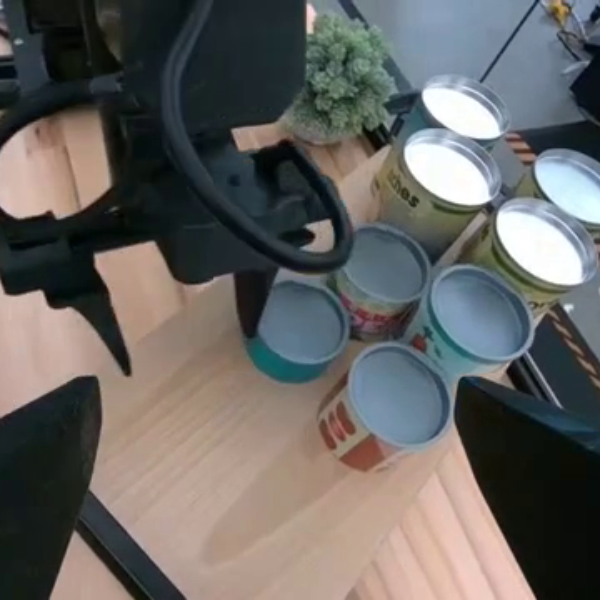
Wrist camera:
If I poke the right side of the silver-topped can located at (437,180), as seen in the image, does it move closer to the teal can located at (297,342)?
a. yes
b. no
Answer: a
In the camera's view, would moving the gripper a little to the right bring it sideways nearer to the silver-topped can located at (437,180)?
a. yes
b. no
Answer: a
